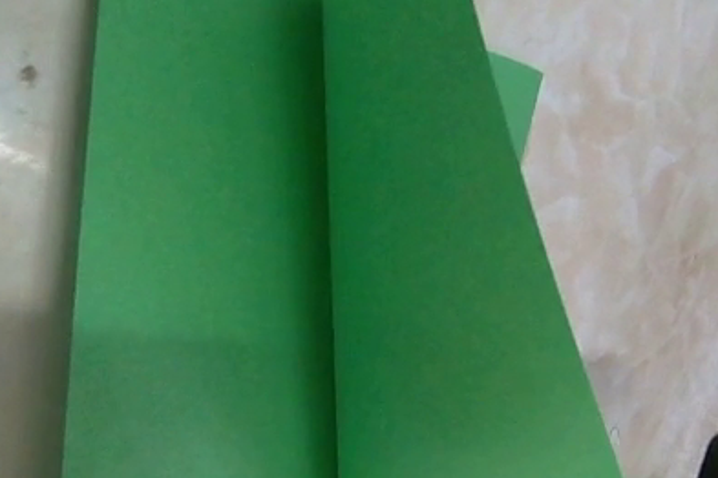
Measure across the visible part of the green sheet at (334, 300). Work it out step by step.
Physical size ≈ 5.9 cm
Opposite edges: (77, 285), (564, 314)
Size in pixels = √((564 - 77)² + (314 - 285)²) = 488 px
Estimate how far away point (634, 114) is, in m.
0.189
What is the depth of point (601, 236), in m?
0.198
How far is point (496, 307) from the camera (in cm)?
9.0
